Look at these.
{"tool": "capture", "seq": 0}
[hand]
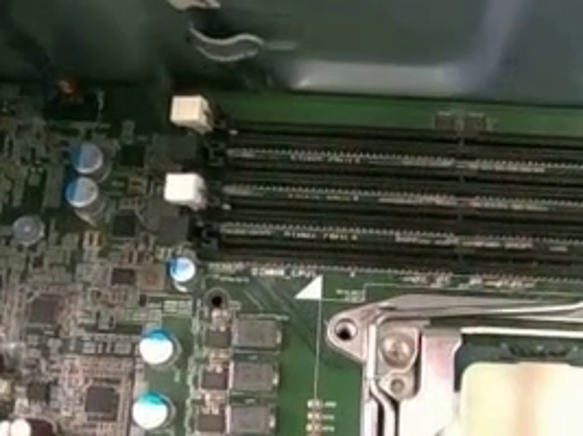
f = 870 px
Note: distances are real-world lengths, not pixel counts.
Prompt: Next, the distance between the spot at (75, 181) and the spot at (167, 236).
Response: ~0.031 metres.

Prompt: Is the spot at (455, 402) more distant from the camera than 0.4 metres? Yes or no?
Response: No.

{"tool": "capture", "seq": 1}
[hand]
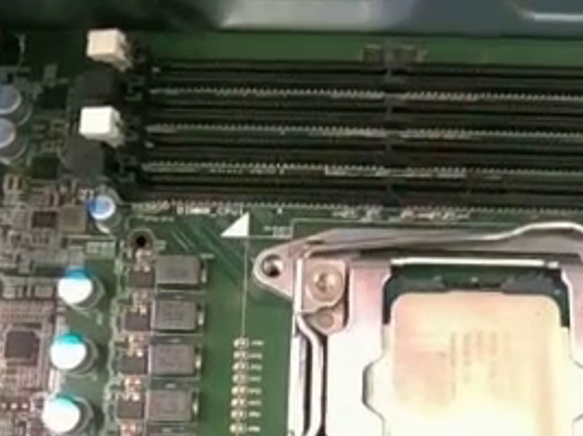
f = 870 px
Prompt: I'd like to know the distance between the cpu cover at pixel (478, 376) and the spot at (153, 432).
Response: ~0.073 metres.

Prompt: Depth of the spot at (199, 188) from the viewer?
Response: ~0.209 metres.

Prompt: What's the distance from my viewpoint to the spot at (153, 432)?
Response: ~0.193 metres.

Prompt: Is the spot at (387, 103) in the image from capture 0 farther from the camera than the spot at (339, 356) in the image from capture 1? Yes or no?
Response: Yes.

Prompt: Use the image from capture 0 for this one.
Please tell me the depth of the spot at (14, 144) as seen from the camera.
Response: ~0.229 metres.

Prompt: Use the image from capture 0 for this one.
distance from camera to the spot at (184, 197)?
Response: ~0.203 metres.

